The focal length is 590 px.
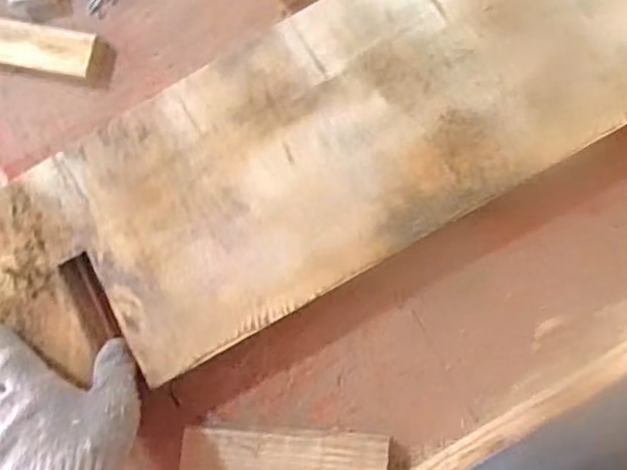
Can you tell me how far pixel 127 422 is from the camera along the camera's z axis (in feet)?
1.467

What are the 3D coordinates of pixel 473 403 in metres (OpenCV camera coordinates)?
(0.124, 0.128, 0.452)

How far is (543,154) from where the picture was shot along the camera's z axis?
40.7 centimetres

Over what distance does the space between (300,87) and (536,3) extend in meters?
0.189

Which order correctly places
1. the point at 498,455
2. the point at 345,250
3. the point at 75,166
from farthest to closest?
the point at 75,166 > the point at 345,250 > the point at 498,455

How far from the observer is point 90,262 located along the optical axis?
1.634 feet

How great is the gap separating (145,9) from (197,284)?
24.9cm

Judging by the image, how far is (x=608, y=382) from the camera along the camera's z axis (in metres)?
0.392

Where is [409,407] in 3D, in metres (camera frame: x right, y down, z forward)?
(0.077, 0.133, 0.467)

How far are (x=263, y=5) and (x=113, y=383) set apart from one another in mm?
318

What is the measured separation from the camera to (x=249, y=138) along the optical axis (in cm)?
45.9

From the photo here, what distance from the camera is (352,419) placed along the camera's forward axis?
479 millimetres

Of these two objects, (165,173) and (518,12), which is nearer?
(518,12)

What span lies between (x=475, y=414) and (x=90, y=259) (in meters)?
0.320

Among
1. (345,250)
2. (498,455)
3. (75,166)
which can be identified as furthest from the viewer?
(75,166)

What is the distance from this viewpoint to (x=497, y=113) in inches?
16.25

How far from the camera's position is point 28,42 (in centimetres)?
53.1

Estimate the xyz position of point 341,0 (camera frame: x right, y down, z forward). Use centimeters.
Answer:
(2.2, -18.0, 43.8)

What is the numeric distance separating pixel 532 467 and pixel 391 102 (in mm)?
275

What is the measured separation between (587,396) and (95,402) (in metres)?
0.341

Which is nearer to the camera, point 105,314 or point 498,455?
point 498,455

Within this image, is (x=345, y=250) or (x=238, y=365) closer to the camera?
(x=345, y=250)

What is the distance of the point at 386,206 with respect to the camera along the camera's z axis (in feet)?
1.421
